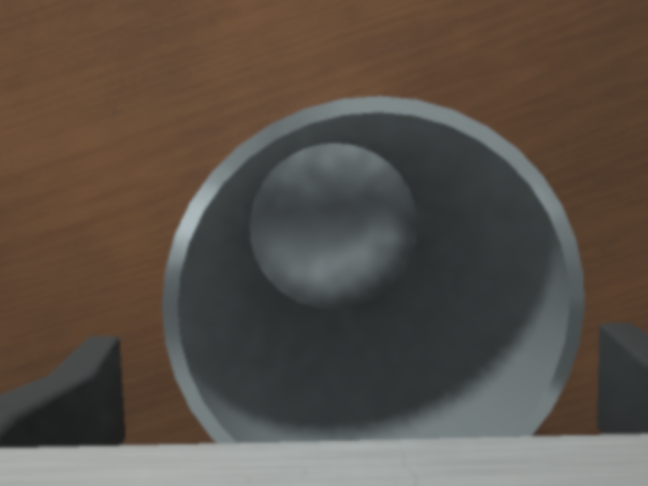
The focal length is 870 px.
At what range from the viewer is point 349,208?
27.1 cm

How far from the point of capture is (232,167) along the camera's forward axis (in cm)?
16.6

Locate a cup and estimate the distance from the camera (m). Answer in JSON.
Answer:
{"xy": [372, 282], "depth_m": 0.276}

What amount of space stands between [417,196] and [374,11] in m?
0.06

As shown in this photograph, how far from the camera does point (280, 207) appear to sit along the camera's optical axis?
0.885ft

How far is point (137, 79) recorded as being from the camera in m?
0.26

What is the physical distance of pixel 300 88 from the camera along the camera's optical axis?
268mm

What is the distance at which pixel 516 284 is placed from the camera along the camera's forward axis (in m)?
0.20

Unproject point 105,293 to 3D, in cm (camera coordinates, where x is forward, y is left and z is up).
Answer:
(27.5, 7.0, -1.6)

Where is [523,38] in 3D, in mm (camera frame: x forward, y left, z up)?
(270, -61, 63)

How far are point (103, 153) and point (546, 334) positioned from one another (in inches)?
5.87

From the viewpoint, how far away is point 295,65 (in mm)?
266

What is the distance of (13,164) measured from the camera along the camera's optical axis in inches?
10.46

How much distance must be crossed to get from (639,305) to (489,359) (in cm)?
10.5
